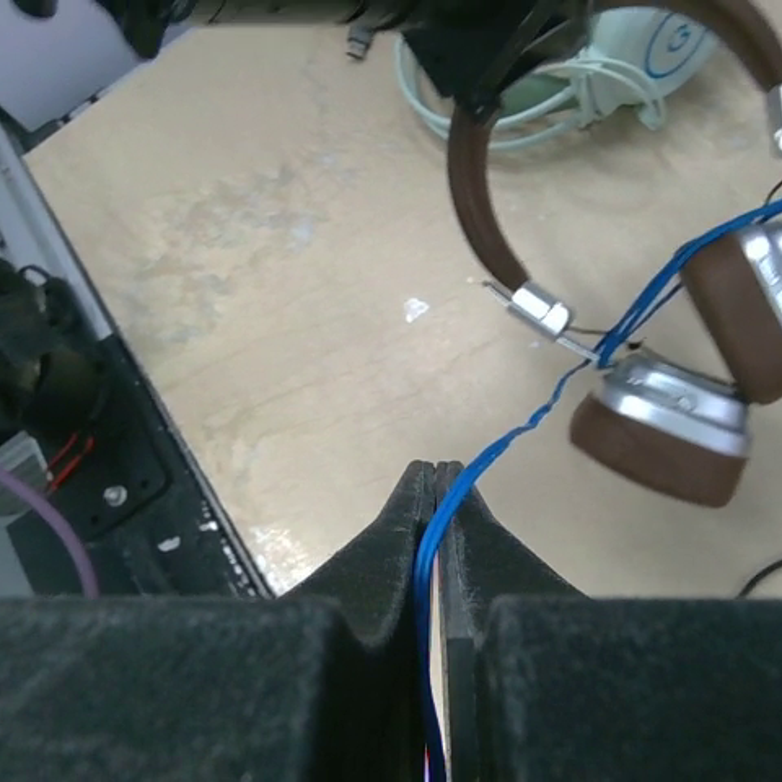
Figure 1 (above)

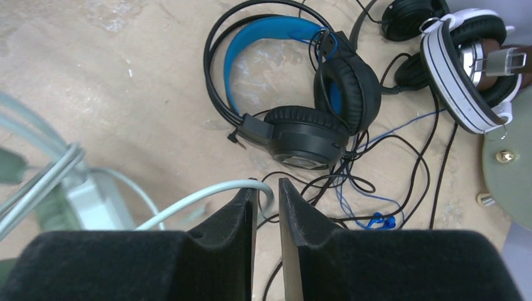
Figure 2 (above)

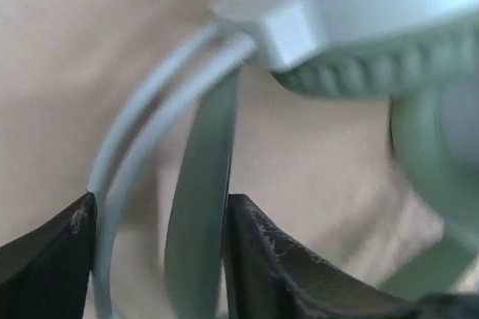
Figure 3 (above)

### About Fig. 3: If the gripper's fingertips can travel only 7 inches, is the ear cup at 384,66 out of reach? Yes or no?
no

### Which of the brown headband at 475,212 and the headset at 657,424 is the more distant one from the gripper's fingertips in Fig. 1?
the brown headband

